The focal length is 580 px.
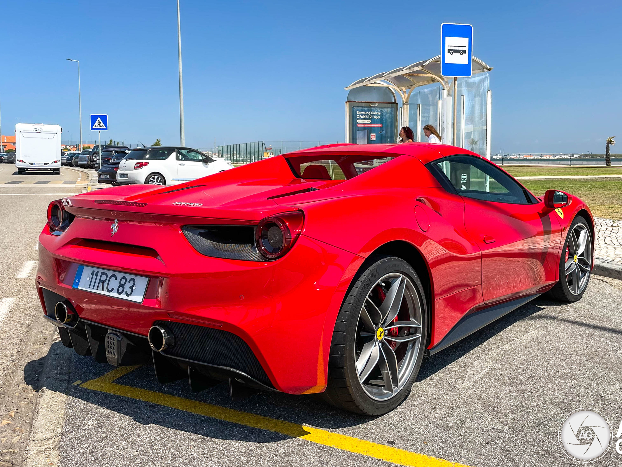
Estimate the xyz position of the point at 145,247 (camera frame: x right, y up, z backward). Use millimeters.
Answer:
(-730, -60, -2591)

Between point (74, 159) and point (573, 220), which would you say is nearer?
point (573, 220)

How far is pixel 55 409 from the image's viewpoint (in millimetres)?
2870

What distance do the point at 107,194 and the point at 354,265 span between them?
1.48m

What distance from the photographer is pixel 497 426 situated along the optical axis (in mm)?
2708

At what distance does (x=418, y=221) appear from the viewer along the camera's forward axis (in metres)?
2.95

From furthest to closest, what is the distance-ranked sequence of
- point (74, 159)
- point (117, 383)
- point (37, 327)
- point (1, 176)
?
1. point (74, 159)
2. point (1, 176)
3. point (37, 327)
4. point (117, 383)

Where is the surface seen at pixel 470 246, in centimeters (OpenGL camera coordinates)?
(91, -7, -331)

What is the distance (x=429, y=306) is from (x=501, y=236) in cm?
90

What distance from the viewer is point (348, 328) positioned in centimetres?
251

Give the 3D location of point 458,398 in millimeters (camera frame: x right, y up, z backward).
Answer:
(769, -856, -3026)

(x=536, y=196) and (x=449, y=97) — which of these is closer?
(x=536, y=196)

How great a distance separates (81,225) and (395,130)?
12204 mm

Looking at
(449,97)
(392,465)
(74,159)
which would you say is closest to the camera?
(392,465)

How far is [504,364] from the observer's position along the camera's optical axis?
3.51 m

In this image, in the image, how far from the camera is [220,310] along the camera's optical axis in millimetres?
2350

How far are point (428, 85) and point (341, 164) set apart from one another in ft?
35.3

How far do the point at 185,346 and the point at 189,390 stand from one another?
2.68 feet

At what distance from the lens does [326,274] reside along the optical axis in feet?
7.89

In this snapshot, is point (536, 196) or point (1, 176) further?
point (1, 176)

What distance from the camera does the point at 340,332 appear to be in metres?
2.50

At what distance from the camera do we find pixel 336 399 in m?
2.63

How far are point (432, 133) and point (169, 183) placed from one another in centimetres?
1156
